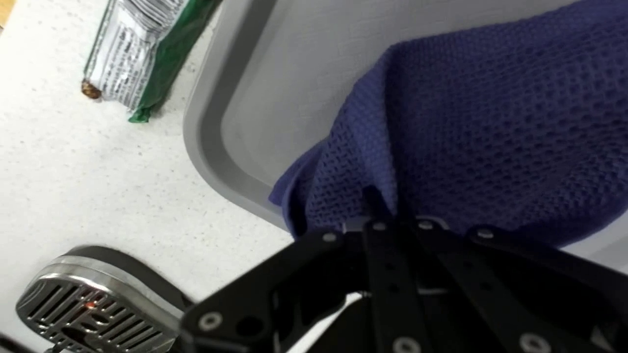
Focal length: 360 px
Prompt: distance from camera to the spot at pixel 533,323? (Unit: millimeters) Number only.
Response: 75

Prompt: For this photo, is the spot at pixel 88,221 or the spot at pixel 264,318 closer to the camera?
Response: spot at pixel 264,318

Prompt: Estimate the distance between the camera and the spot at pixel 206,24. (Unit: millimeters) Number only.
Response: 201

